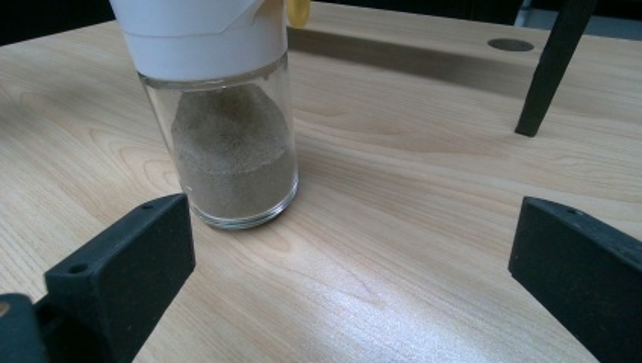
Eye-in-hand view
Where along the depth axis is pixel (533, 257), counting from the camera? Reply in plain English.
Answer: Looking through the camera, pixel (533, 257) is about 3.3 inches away.
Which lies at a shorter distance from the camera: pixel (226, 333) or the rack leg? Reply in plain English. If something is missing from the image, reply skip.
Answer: Between pixel (226, 333) and the rack leg, the one more in the foreground is pixel (226, 333).
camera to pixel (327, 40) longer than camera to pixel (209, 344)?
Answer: Yep
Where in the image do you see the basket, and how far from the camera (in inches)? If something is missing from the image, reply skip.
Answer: skip
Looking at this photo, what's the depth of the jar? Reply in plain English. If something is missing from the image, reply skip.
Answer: In camera coordinates, the jar has a depth of 5.1 inches.
